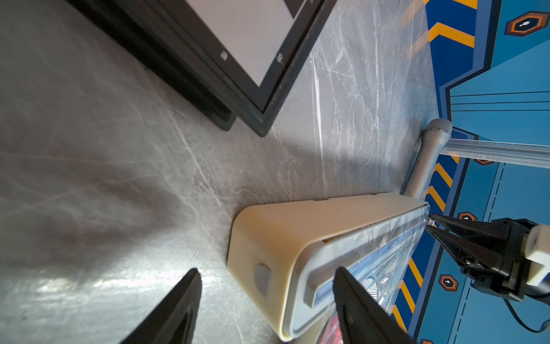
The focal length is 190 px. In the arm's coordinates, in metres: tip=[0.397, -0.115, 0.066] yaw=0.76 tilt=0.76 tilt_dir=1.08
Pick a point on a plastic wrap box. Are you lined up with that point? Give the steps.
Plastic wrap box: pixel (298, 226)
Where the gripper would land if it went straight down: (220, 233)
Error right in the image ~ 0.029 m
Error up in the image ~ 0.013 m
Image right, in the arm's axes = (cos(yaw), sin(yaw)) = (cos(0.76), sin(0.76)) = (0.725, 0.689)
Image up, in the arm's axes = (-sin(yaw), cos(yaw)) = (-0.689, 0.725)
Move = error right * image right + error up * image up = 0.029 * (0.725, 0.689) + 0.013 * (-0.689, 0.725) = (0.012, 0.029) m
Target = tip + move = (0.397, -0.115) + (0.012, 0.029) = (0.409, -0.086) m
Distance to move = sqrt(0.012**2 + 0.029**2) = 0.031 m
Lined up (within 0.02 m)? 0.031 >= 0.02, so no
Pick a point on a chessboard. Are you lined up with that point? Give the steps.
Chessboard: pixel (237, 44)
Where the gripper would land if it went straight down: (220, 233)
Error right in the image ~ -0.007 m (measured parallel to the ground, though from here the point appears right of the landing spot)
Error up in the image ~ 0.097 m
Image right, in the arm's axes = (cos(yaw), sin(yaw)) = (cos(0.76), sin(0.76)) = (0.725, 0.689)
Image up, in the arm's axes = (-sin(yaw), cos(yaw)) = (-0.689, 0.725)
Move = error right * image right + error up * image up = -0.007 * (0.725, 0.689) + 0.097 * (-0.689, 0.725) = (-0.072, 0.066) m
Target = tip + move = (0.397, -0.115) + (-0.072, 0.066) = (0.325, -0.049) m
Distance to move = sqrt((-0.072)**2 + 0.066**2) = 0.098 m
Lined up (within 0.02 m)? 0.098 >= 0.02, so no
